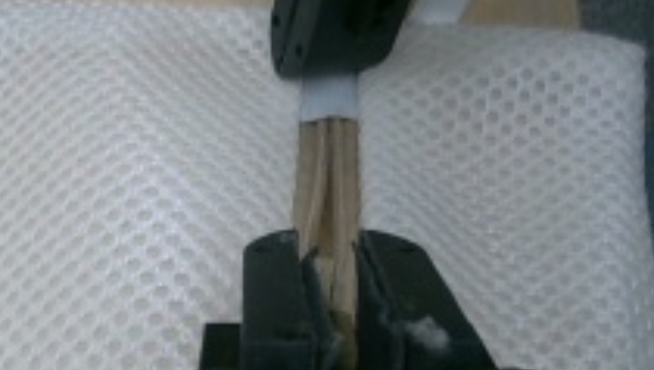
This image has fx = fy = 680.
Report the depth value at the tan zipper at (328, 185).
approx. 0.149 m

Depth reading at point (241, 225)?
approx. 0.143 m

Estimate the true distance between the tan zipper at (328, 185) and point (110, 352).
approx. 0.058 m

How far is point (465, 293) to point (20, 138)?
approx. 0.103 m

In the actual world, point (559, 82) is how far from point (275, 97)?
approx. 0.064 m

In this picture, how far from the camera is point (562, 185)?
approx. 0.148 m

If I'm looking through this camera, how far away is point (465, 293)?
approx. 0.136 m

From where this photo was taken, how far away is point (275, 97)?
approx. 0.159 m

